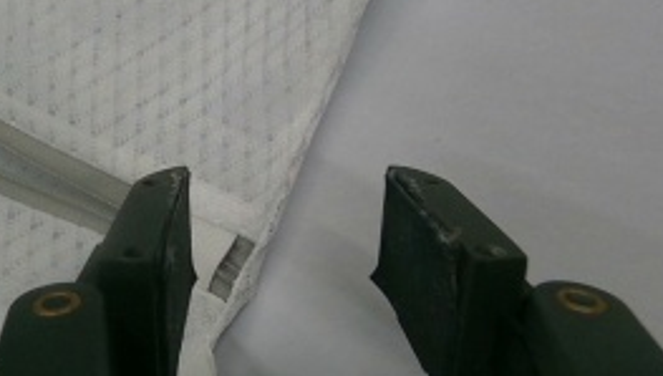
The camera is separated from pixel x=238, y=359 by 5.1 inches.
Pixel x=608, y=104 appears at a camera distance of 5.6 inches.
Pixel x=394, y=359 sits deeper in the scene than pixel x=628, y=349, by 2.3 inches.
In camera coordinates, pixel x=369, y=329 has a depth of 5.0 inches.
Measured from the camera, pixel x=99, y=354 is 2.3 inches away.
